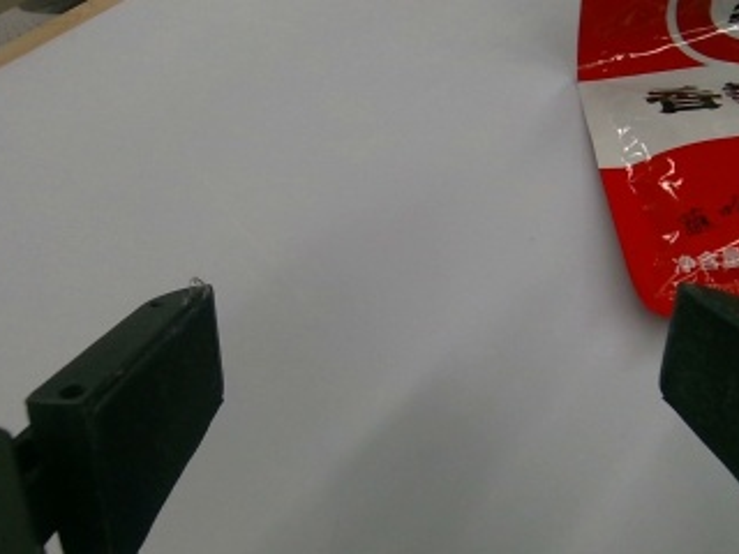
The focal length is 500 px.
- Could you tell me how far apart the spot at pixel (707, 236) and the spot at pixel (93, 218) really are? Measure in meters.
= 0.240
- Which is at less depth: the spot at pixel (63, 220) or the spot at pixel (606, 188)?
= spot at pixel (606, 188)
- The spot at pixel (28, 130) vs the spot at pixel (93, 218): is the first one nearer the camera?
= nope
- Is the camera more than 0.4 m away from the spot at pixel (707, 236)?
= nope
